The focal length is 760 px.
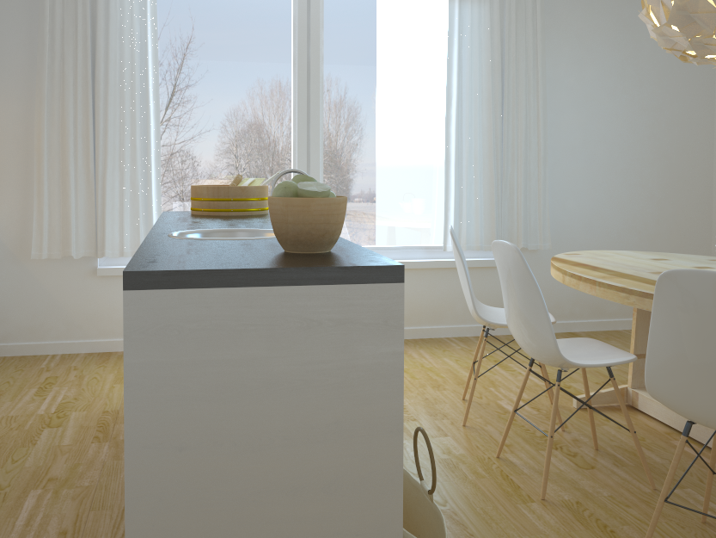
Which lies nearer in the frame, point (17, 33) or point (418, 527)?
point (418, 527)

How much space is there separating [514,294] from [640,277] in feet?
2.13

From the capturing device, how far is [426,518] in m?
2.09

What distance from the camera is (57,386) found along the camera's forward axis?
13.5 feet

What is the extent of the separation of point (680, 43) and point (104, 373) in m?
3.43

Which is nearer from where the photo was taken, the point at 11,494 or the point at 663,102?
the point at 11,494

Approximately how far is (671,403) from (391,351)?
100 centimetres

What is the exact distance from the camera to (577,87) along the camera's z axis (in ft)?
17.7

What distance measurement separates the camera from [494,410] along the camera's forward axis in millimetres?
3788

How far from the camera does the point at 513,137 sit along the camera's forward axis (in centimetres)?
526

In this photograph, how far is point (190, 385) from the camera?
5.33 ft

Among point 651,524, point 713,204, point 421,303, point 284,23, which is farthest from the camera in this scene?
point 713,204

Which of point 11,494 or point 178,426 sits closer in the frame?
point 178,426

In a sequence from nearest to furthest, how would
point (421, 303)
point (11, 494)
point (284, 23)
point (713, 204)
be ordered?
point (11, 494), point (284, 23), point (421, 303), point (713, 204)

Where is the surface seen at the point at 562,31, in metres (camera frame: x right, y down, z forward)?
(1.46, -1.69, 5.32)

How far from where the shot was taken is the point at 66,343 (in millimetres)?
4851

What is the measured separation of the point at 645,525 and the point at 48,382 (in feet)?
10.2

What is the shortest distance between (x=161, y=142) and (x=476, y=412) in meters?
2.66

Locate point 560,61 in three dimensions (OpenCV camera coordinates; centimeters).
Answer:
(145, -148, 534)

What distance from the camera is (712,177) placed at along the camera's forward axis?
18.7 feet

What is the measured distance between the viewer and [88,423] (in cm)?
354

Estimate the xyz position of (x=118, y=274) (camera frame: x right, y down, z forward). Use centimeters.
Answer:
(-152, 3, 482)

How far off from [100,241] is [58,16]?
1.41 metres
